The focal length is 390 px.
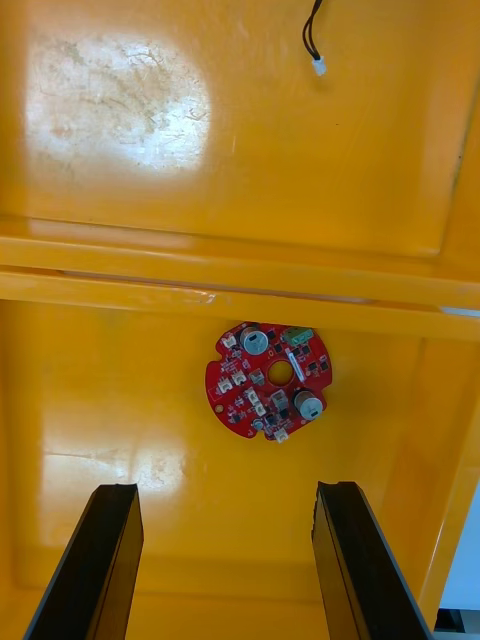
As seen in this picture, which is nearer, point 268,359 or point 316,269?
point 316,269

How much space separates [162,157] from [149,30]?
7.1cm

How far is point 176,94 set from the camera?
0.238 meters

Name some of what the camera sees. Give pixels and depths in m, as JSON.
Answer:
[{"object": "red circuit board", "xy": [270, 382], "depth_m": 0.279}]

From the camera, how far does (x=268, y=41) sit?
23.2cm

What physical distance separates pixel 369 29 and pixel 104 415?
30.9cm

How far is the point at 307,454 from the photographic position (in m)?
0.305

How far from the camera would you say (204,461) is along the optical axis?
0.999 ft

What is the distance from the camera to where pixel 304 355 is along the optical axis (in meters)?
0.279

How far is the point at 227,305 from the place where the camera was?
0.207 metres

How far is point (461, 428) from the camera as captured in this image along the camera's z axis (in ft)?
0.772

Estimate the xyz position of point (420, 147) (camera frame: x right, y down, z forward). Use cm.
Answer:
(12.2, -10.4, 24.9)

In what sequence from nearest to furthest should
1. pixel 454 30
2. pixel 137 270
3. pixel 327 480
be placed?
pixel 137 270 < pixel 454 30 < pixel 327 480

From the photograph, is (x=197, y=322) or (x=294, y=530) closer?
(x=197, y=322)

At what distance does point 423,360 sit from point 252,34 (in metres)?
0.241

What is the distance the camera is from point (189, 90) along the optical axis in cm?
23.8

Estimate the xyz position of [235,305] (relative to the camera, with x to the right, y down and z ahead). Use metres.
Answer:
(0.003, -0.003, 0.207)

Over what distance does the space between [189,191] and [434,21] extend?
0.580ft
